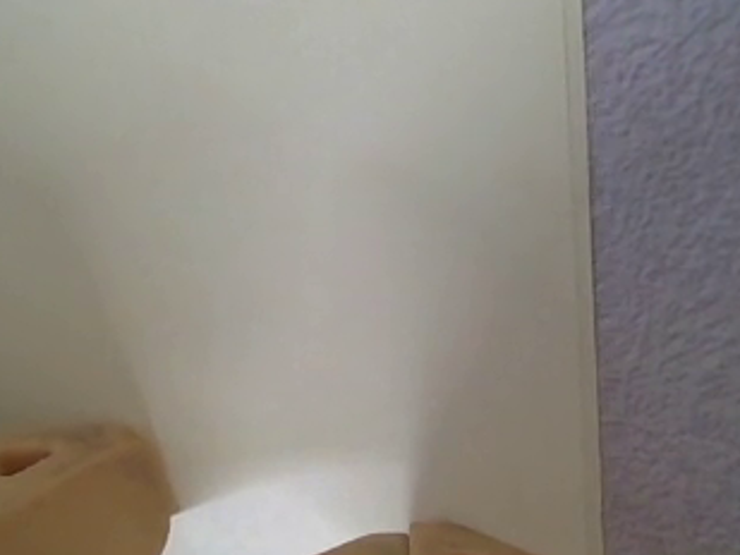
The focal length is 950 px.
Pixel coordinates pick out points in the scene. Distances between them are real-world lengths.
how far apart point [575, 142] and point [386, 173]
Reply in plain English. The actual distance between point [575, 142] and point [386, 173] is close to 0.017 m.
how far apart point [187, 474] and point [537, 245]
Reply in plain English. The actual distance between point [187, 474] and point [537, 245] is close to 0.058 m.
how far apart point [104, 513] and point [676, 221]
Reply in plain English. The actual distance between point [104, 513] and point [676, 221] is close to 0.072 m.
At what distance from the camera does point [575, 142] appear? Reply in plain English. Point [575, 142] has a depth from the camera of 0.056 m.
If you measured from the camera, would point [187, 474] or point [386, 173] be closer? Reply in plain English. Between point [187, 474] and point [386, 173], the lens is nearest to point [386, 173].
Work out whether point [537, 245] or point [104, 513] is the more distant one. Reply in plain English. Looking at point [537, 245] and point [104, 513], the one further back is point [104, 513].
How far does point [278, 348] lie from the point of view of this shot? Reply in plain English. Measured from the camera, point [278, 348] is 0.087 m away.
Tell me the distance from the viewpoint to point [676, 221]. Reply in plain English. Point [676, 221] is at a depth of 0.053 m.
